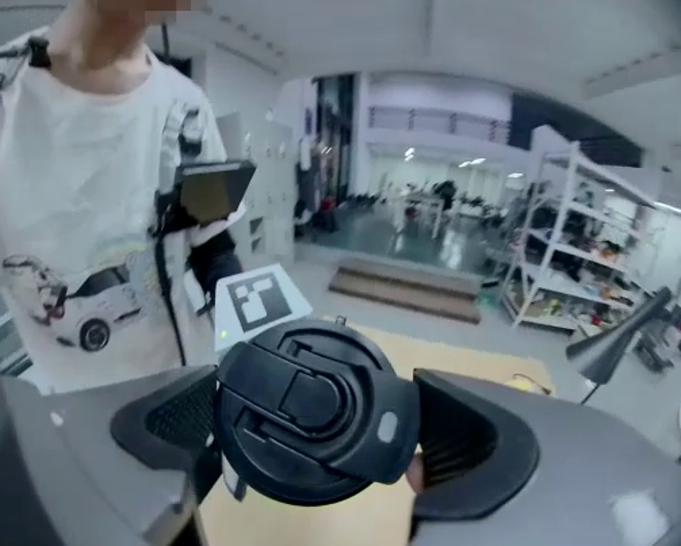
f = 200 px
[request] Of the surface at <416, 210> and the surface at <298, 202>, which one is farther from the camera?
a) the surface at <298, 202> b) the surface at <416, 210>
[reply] b) the surface at <416, 210>
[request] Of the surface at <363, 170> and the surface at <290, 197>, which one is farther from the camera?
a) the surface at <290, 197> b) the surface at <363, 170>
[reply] b) the surface at <363, 170>
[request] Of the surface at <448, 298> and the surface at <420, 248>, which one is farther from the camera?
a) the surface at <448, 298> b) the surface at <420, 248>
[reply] b) the surface at <420, 248>
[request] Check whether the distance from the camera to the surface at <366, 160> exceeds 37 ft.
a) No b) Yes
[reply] a) No
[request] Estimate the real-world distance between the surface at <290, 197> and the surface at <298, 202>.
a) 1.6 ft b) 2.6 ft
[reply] b) 2.6 ft
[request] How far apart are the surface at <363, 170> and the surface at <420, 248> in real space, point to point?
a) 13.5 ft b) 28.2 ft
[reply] a) 13.5 ft
